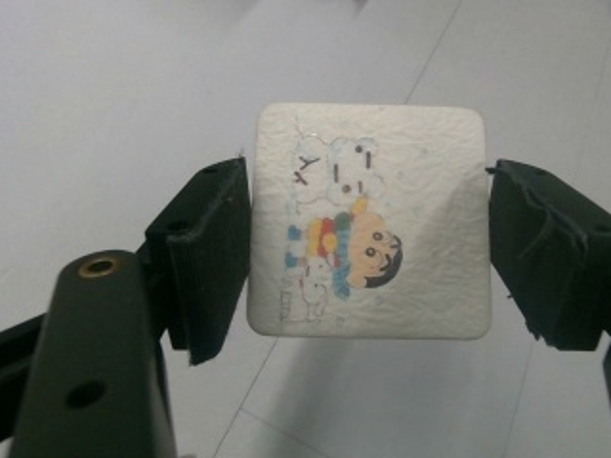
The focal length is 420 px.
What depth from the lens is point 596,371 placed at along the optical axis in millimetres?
150

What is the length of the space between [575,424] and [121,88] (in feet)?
0.840

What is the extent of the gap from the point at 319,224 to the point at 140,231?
4.74 inches

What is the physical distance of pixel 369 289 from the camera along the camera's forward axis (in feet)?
0.293

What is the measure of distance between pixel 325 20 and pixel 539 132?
13.6 cm

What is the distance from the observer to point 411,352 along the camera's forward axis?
0.156 m

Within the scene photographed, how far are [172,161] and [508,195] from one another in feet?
0.520

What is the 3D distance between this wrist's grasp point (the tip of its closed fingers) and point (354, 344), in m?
0.070

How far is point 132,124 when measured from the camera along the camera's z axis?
0.213 meters

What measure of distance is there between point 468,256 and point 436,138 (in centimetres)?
2.8

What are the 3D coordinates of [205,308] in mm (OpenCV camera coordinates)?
(-18, 14, 77)

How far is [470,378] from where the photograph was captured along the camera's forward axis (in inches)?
5.96

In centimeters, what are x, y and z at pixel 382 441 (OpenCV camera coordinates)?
(2.8, 7.6, 14.5)

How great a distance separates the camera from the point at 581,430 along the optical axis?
142 millimetres

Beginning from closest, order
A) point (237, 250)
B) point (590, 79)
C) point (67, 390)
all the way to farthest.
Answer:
point (67, 390)
point (237, 250)
point (590, 79)

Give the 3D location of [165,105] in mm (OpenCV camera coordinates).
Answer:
(-71, -63, 218)

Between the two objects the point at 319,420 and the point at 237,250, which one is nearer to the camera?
the point at 237,250

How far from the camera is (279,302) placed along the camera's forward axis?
9.1 cm

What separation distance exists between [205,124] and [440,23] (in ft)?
0.493

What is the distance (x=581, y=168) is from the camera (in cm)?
19.1

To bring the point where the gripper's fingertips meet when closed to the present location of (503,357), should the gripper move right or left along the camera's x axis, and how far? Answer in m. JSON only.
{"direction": "right", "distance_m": 0.062}

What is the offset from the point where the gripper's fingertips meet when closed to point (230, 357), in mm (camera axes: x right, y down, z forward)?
(-43, 54, 54)

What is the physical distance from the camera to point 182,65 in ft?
0.756

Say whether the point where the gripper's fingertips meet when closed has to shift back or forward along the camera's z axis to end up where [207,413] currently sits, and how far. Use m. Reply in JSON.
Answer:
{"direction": "forward", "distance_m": 0.046}

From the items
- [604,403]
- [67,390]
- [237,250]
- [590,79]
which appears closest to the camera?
[67,390]

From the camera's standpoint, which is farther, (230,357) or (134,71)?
(134,71)

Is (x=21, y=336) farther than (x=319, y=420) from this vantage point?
No
